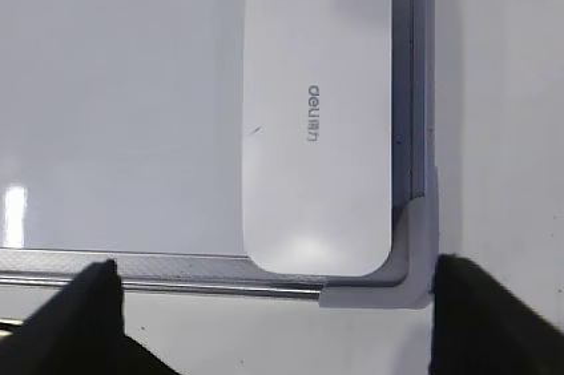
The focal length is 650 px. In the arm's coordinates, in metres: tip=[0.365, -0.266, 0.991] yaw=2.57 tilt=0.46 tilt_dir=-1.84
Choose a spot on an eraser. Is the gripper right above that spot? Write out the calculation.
Eraser: pixel (317, 113)
Spot straight below the gripper: (319, 230)
Gap right in the picture ≈ 0.000 m
Gap up in the picture ≈ 0.049 m
Picture right, in the arm's axes = (cos(yaw), sin(yaw)) = (cos(2.57), sin(2.57)) = (-0.841, 0.541)
Picture up, in the arm's axes = (-sin(yaw), cos(yaw)) = (-0.541, -0.841)
Move = gap right × picture right + gap up × picture up = 0.000 × (-0.841, 0.541) + 0.049 × (-0.541, -0.841) = (-0.027, -0.041) m
New position = tip + move = (0.365, -0.266) + (-0.027, -0.041) = (0.338, -0.307) m
Distance to move = √((-0.027)² + (-0.041)²) = 0.049 m
Lined up (within 0.02 m)? 0.049 ≥ 0.02, so no
